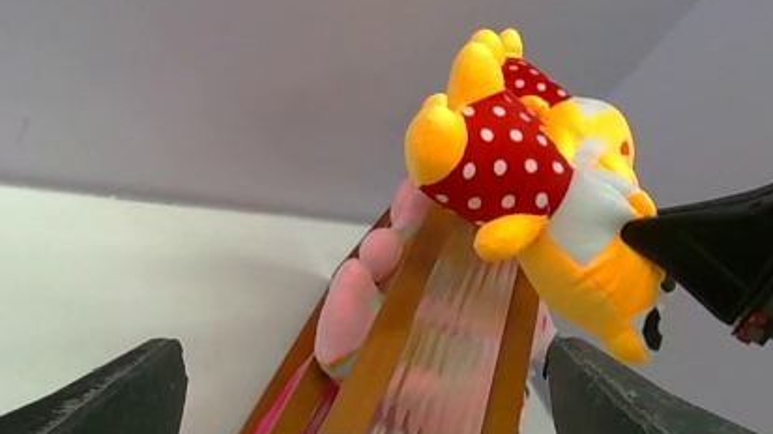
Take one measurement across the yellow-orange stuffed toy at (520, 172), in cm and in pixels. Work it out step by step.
Real span ≈ 16.9 cm
Endpoints: (426, 103), (663, 278)
Span in pixels = √((663 - 426)² + (278 - 103)²) = 295 px
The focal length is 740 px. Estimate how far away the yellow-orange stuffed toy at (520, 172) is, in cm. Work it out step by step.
Depth = focal length × real span / span in pixels = 740 × 16.9 / 295 = 42.4 cm
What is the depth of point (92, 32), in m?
0.602
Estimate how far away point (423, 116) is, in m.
0.391
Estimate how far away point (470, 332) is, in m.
0.471
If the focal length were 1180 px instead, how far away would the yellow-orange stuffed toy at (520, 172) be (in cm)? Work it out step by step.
Depth = focal length × real span / span in pixels = 1180 × 16.9 / 295 = 67.6 cm
